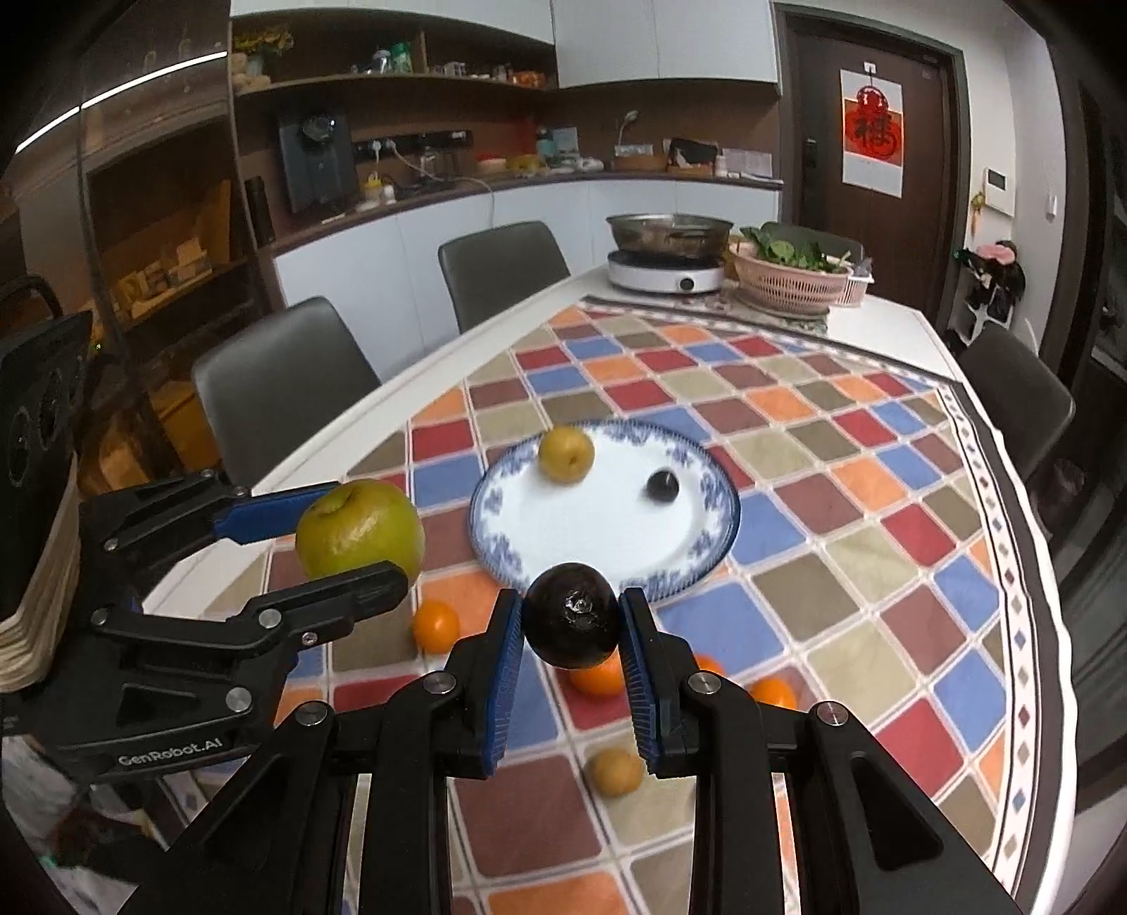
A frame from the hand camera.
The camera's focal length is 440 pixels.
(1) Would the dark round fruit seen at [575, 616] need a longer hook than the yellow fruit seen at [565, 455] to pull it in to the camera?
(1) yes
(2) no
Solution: (2)
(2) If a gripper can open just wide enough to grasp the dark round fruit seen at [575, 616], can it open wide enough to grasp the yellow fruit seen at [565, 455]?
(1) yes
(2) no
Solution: (2)
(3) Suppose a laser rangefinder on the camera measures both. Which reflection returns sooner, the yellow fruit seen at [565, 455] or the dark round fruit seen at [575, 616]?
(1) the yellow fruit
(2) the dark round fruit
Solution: (2)
